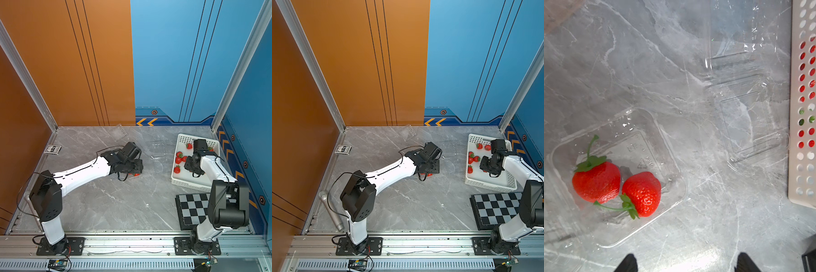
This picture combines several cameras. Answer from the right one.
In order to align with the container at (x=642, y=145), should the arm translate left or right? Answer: left
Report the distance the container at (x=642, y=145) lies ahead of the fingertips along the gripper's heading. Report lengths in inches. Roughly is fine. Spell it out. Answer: five inches
